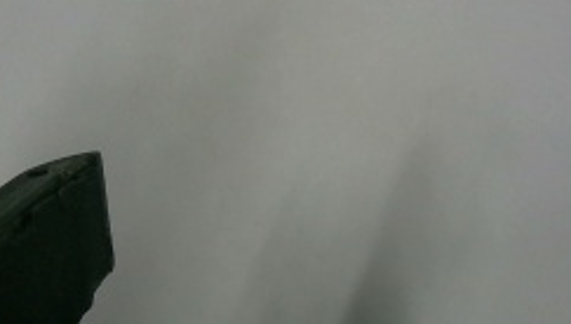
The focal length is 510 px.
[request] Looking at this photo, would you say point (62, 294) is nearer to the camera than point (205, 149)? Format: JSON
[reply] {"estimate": true}
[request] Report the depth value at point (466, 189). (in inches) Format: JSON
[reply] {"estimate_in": 6.4}
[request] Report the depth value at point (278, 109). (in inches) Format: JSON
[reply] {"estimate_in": 6.6}
